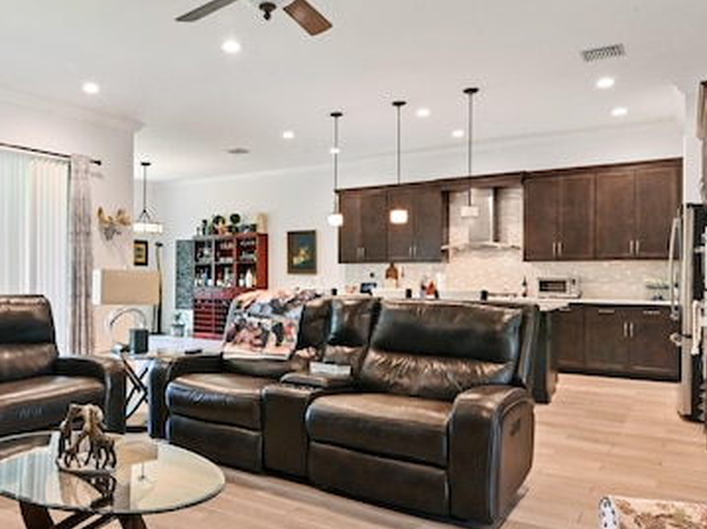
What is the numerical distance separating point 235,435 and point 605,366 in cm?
525

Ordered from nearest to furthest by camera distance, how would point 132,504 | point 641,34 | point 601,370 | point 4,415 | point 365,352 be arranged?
1. point 132,504
2. point 4,415
3. point 365,352
4. point 641,34
5. point 601,370

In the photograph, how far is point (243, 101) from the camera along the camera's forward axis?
6.05 meters

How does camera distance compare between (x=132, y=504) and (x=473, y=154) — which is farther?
(x=473, y=154)

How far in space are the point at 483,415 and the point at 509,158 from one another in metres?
5.94

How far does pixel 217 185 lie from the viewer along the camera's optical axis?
10.8 metres

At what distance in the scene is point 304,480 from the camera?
344cm

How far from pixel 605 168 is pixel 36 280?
6454mm

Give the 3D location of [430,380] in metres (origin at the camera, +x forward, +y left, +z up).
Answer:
(3.57, -0.42, -0.67)

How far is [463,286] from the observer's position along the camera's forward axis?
861 centimetres

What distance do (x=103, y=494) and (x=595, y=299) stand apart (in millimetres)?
6923

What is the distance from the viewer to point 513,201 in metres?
8.39

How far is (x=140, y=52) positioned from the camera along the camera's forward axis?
4579 mm

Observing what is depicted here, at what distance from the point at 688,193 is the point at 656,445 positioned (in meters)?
2.62

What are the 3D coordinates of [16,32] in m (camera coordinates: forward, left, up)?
(4.09, 2.41, 1.67)

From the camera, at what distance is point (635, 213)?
24.7ft

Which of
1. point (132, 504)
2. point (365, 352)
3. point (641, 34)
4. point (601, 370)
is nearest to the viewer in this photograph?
point (132, 504)

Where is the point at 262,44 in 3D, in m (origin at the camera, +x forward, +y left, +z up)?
(4.52, 0.69, 1.64)

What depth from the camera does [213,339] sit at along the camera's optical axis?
34.2 ft

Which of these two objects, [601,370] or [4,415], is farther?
[601,370]

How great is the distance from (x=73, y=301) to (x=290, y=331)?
2.91 m

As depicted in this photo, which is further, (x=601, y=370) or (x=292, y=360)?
(x=601, y=370)

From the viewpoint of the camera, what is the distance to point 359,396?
136 inches
